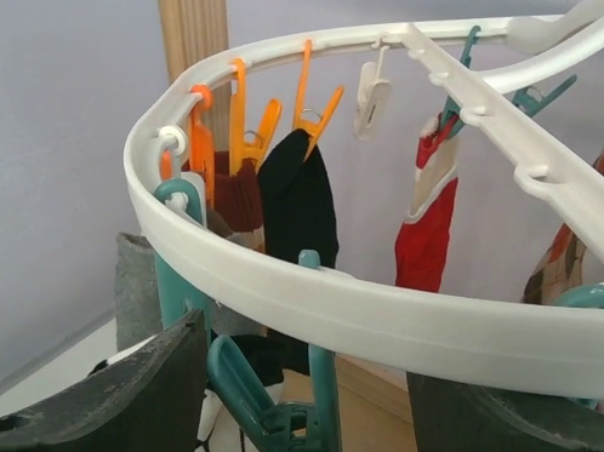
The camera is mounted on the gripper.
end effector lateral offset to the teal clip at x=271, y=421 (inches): left 0.4
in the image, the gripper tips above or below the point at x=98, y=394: above
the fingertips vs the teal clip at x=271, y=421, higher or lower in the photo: higher
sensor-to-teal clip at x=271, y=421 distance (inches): 6.1
